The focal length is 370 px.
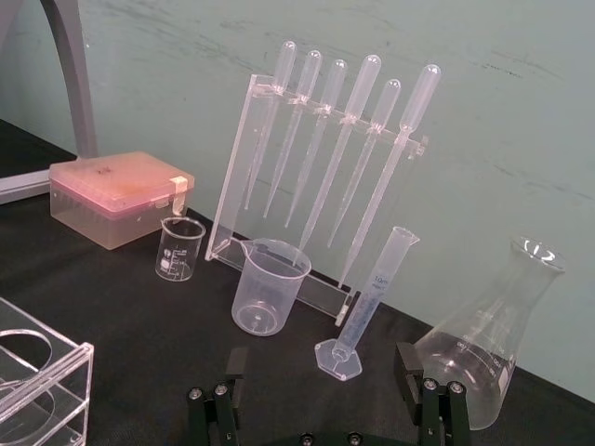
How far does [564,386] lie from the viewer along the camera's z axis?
2.092 feet

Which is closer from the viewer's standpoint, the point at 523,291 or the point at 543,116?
the point at 523,291

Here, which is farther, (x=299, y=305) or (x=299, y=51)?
(x=299, y=51)

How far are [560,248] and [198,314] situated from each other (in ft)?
1.83

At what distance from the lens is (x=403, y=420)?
283 mm

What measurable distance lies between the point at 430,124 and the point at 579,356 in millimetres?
467

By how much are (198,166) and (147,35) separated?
0.856 ft

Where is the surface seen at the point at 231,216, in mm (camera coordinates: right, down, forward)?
(-73, -12, 381)

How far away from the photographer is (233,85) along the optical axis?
26.17 inches

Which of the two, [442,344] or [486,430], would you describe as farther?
[486,430]

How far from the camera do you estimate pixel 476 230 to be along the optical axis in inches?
23.78

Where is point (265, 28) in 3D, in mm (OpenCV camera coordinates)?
(-60, -338, 612)

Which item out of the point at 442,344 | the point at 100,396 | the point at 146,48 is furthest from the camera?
the point at 146,48

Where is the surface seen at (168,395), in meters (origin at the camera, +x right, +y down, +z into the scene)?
(-0.087, 0.110, 0.239)

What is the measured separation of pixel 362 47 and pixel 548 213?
0.39 m

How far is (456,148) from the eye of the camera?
1.882 ft

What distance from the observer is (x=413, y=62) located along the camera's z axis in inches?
21.81

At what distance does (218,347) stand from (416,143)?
0.24 meters

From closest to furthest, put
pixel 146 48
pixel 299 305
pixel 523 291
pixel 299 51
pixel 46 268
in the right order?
1. pixel 523 291
2. pixel 46 268
3. pixel 299 305
4. pixel 299 51
5. pixel 146 48

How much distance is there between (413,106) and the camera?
298 millimetres

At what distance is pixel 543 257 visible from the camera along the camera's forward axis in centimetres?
24.4

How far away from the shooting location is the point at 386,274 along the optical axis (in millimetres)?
265

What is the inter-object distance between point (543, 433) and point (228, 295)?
0.31 meters
